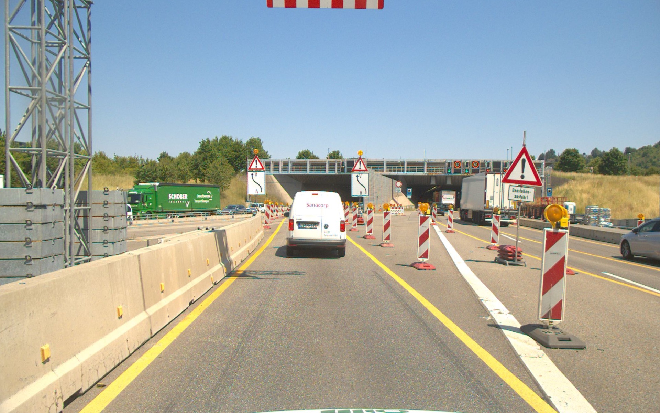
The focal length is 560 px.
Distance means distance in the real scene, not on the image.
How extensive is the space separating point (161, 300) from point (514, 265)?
35.1 ft

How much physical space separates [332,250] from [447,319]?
8.55m

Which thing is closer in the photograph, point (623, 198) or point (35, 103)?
point (35, 103)

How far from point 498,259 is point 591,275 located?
3265 mm

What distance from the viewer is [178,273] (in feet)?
25.0

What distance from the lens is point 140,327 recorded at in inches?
225

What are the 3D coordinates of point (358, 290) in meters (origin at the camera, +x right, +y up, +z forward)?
(0.40, -1.47, 9.81)

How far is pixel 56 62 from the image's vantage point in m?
10.2

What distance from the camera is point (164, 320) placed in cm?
656

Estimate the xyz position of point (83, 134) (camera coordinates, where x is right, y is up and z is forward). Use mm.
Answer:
(-4578, 1192, 10091)

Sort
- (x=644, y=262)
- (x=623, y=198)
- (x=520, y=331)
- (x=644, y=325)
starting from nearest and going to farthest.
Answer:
(x=520, y=331), (x=644, y=325), (x=644, y=262), (x=623, y=198)

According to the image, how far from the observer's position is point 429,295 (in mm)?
9422

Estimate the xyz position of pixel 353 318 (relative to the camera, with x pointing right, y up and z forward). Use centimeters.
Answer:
(25, -146, 738)

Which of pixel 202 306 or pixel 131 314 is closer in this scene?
pixel 131 314

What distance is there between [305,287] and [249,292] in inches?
42.4

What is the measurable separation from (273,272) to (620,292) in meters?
7.01

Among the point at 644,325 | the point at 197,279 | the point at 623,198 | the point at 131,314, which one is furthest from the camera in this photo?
the point at 623,198

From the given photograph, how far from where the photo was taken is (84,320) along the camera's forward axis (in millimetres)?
4520

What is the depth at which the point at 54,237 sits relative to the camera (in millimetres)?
8112

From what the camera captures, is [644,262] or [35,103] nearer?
[35,103]

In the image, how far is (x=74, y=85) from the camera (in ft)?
31.5

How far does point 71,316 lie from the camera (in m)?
4.30

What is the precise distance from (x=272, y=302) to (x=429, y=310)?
2397 mm
